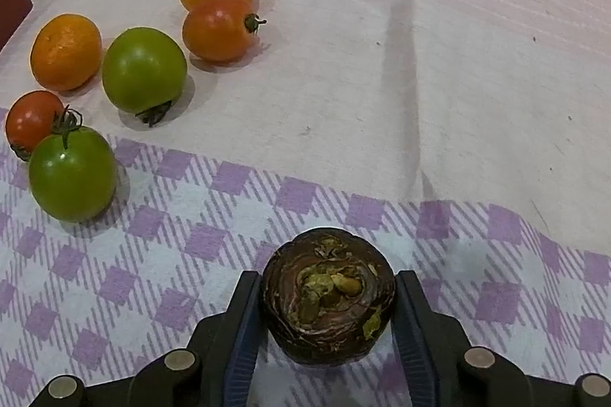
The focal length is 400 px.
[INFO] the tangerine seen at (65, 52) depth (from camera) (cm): 15.5
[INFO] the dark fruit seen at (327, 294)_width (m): 0.036
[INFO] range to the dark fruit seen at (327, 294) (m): 0.101
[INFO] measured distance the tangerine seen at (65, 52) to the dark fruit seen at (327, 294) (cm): 16.1
